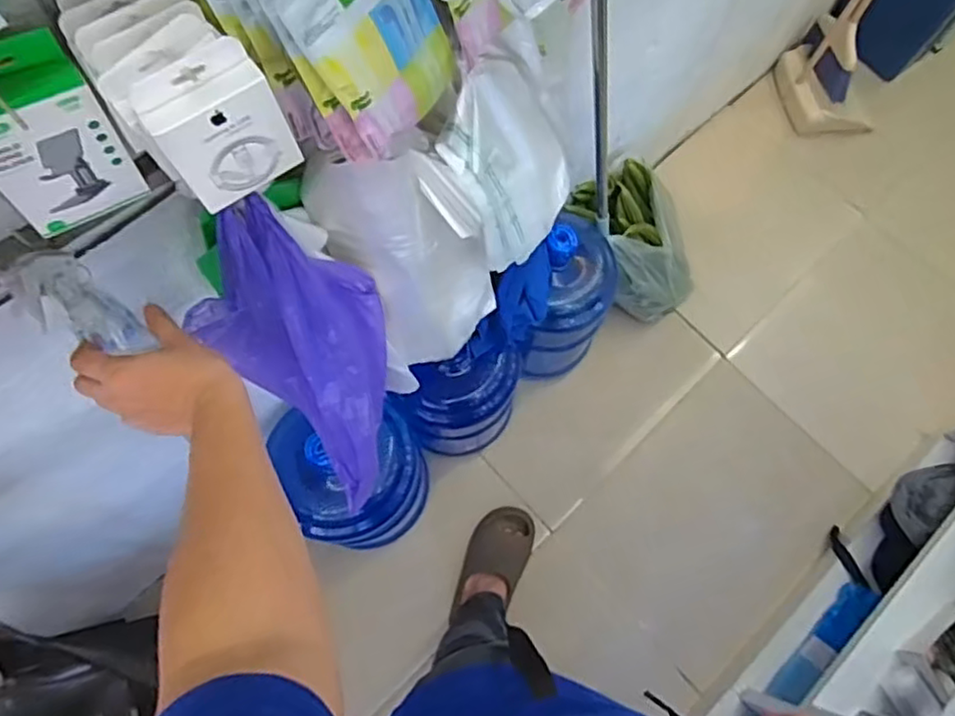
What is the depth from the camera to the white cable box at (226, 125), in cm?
42.4
